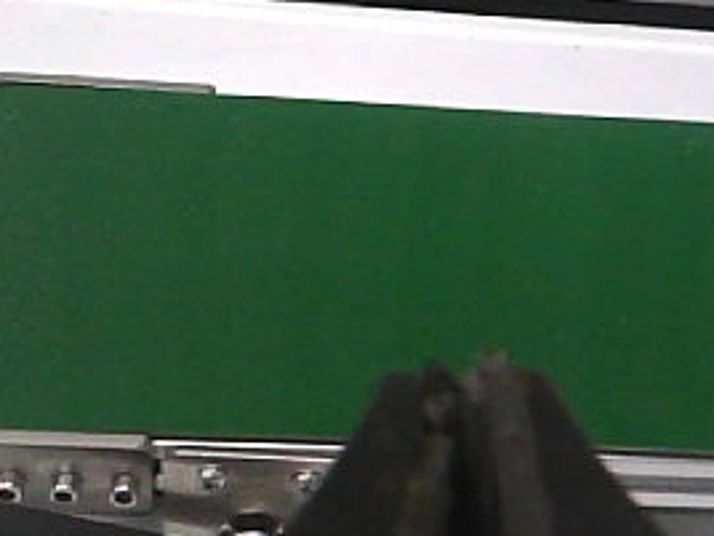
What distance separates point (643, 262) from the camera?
0.404 m

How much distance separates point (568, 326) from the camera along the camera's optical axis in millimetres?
382

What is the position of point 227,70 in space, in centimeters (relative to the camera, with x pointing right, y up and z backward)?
(-5.8, 8.8, -58.3)

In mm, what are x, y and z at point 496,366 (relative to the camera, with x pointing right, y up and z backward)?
(13, -9, -117)

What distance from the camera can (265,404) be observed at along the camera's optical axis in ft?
1.168

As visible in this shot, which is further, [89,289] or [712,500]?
[89,289]

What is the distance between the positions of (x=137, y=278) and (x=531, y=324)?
116 mm

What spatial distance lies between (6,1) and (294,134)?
235 mm

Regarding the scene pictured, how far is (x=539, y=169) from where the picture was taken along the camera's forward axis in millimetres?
434

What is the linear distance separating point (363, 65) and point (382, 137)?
15.8 cm

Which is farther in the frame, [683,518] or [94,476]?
[683,518]

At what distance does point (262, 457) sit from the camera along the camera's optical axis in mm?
345

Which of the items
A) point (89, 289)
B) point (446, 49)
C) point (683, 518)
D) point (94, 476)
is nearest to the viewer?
point (94, 476)

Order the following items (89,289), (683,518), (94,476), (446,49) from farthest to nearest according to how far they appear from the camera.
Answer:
(446,49), (683,518), (89,289), (94,476)

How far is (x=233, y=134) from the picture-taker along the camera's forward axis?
0.440m

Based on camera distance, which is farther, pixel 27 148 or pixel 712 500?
pixel 27 148

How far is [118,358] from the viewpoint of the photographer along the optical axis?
36.5 cm

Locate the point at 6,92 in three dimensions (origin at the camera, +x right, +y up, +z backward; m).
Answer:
(-0.118, 0.060, -0.450)

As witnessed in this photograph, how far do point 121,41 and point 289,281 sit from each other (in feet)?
0.808

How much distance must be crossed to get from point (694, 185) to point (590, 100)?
159mm

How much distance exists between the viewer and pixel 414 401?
111 millimetres

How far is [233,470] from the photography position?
349 millimetres
